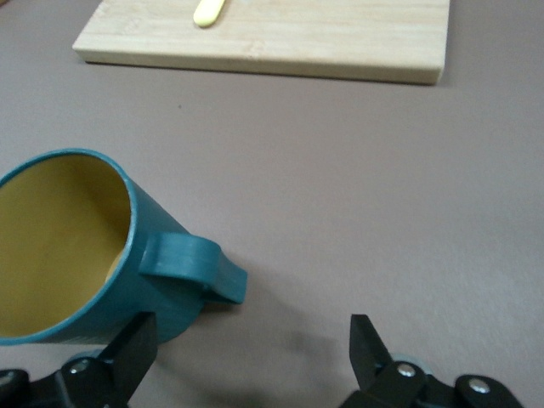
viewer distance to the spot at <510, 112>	22.4 cm
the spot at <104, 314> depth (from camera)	12.0 cm
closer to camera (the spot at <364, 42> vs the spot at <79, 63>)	the spot at <364, 42>
